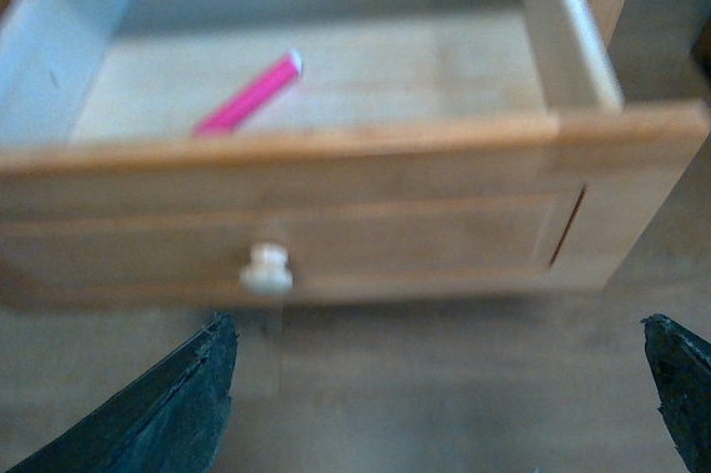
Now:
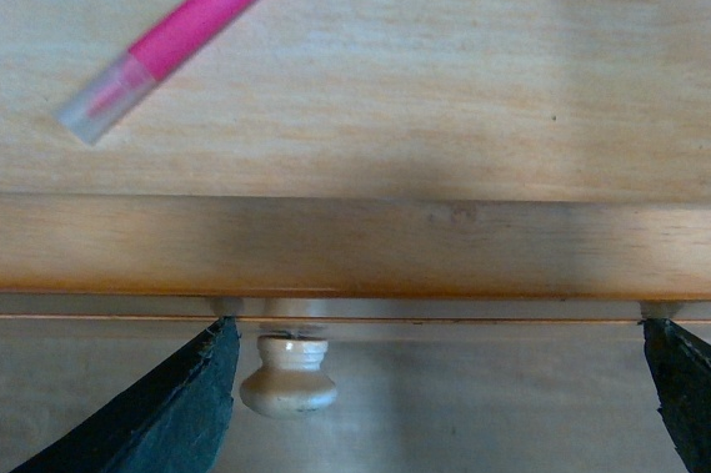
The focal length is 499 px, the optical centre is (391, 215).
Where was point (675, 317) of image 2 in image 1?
on the gripper
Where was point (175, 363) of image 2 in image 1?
on the gripper
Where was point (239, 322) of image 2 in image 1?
on the gripper
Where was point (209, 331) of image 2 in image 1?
on the gripper
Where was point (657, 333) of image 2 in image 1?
on the gripper
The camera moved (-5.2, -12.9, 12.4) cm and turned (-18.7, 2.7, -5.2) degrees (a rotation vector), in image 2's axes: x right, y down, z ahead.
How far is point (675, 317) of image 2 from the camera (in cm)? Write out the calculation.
Same point in image 1: it moves with the camera, so can't triangulate
Depth by eye: about 9.8 cm
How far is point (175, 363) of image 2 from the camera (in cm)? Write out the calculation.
Same point in image 1: it moves with the camera, so can't triangulate
Depth by eye: about 8.0 cm
